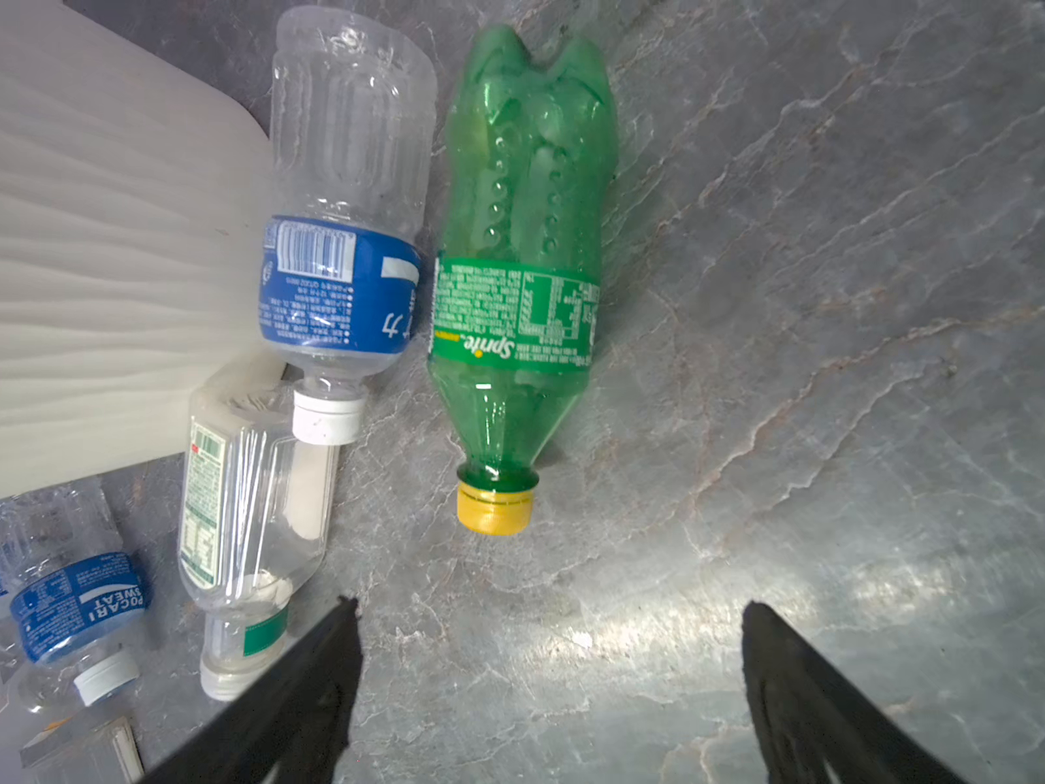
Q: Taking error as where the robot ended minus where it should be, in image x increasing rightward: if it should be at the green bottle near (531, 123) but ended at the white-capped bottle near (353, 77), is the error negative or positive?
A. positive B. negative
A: B
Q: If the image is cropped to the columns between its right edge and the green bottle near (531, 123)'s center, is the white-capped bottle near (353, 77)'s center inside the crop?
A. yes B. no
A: B
